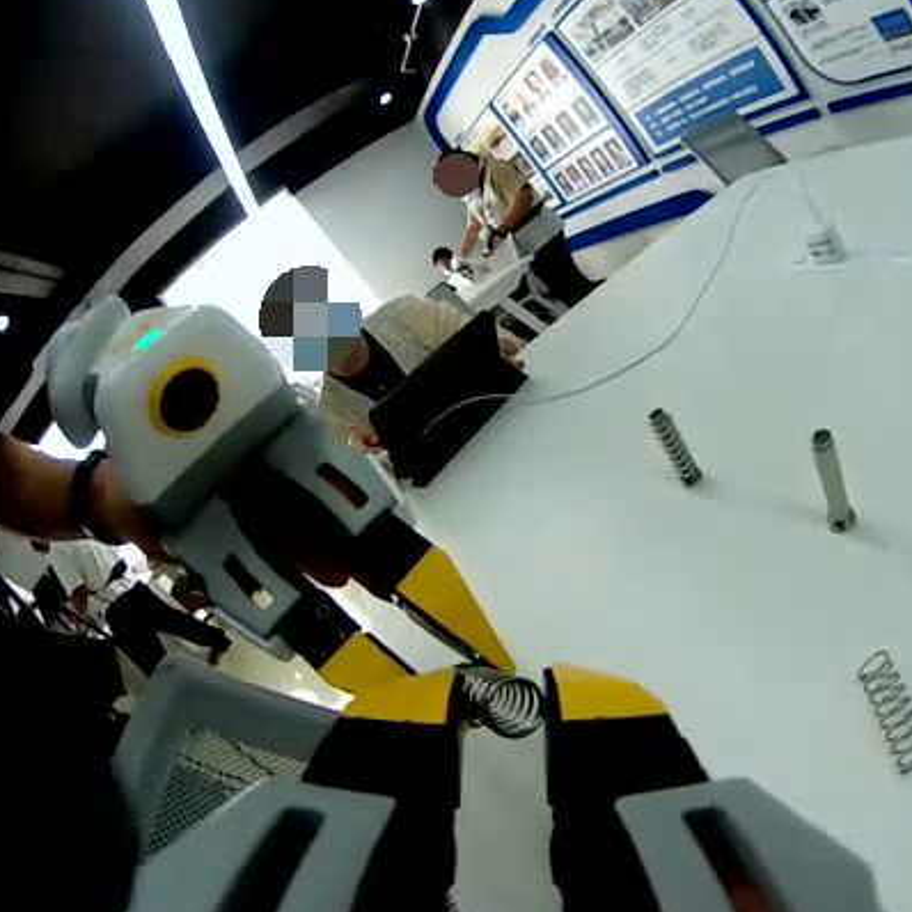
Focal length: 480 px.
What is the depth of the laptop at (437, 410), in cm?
68.0
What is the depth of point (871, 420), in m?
0.23
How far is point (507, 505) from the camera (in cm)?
44.9
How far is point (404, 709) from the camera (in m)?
0.08
